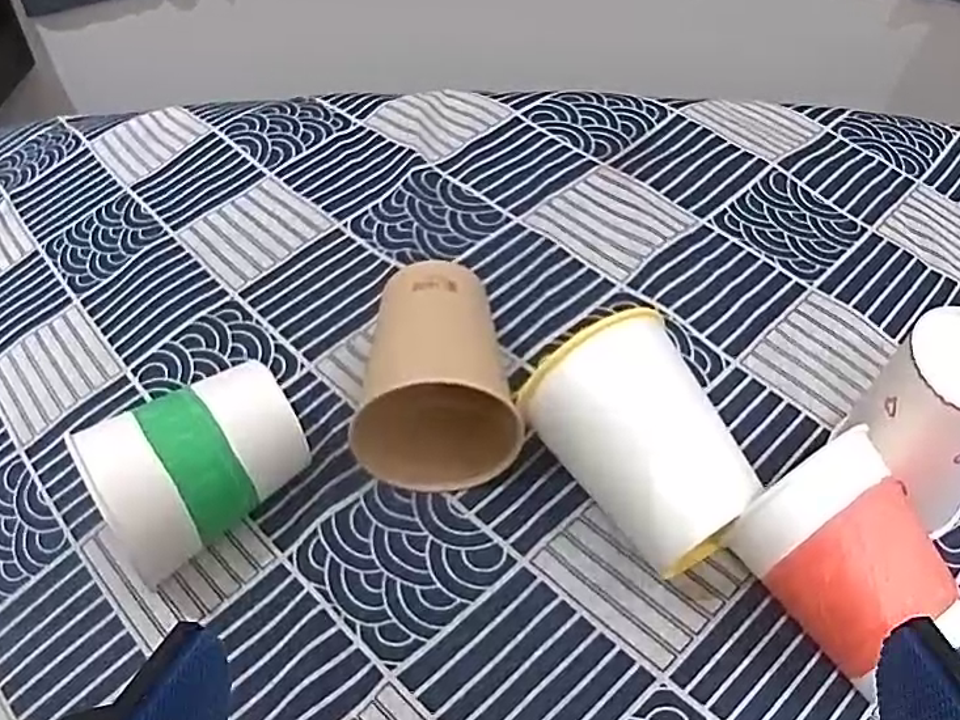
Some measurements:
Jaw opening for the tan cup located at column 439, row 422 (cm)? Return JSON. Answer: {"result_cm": 5.9}
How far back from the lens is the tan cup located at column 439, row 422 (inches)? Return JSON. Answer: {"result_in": 13.7}
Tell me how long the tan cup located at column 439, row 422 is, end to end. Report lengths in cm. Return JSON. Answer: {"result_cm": 9.7}
